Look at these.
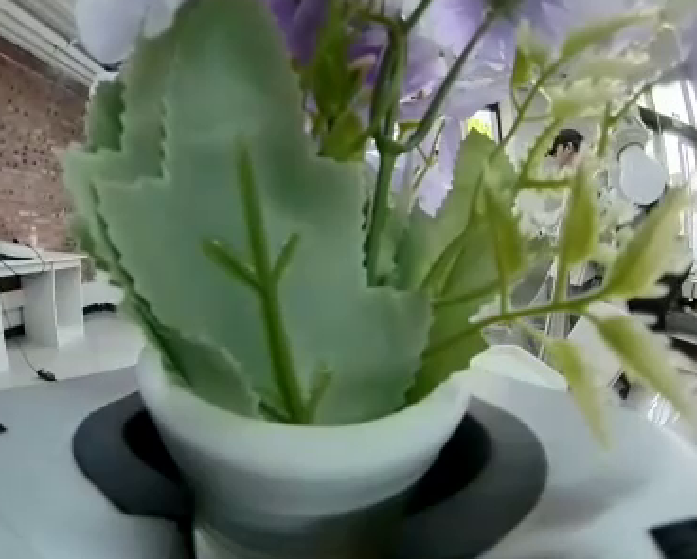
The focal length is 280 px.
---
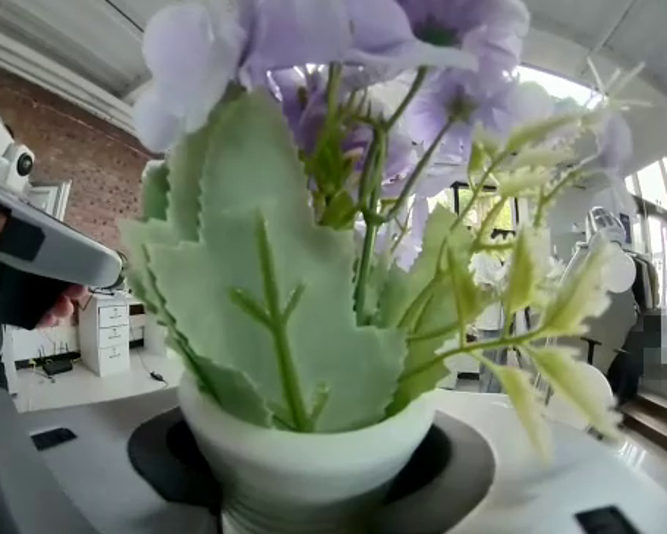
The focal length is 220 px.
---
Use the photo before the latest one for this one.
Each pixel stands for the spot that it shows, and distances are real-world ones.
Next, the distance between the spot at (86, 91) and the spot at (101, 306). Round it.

2.4 m

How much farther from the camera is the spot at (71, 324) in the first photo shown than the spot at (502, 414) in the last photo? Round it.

1.6 m

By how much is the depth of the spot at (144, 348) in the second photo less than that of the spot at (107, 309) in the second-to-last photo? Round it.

0.6 m

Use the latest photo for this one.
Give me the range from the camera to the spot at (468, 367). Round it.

2.3 m

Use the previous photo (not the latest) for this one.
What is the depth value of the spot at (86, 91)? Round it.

1.8 m

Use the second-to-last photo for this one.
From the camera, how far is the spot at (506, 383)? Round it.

0.3 m

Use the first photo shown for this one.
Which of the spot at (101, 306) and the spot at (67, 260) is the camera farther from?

the spot at (101, 306)

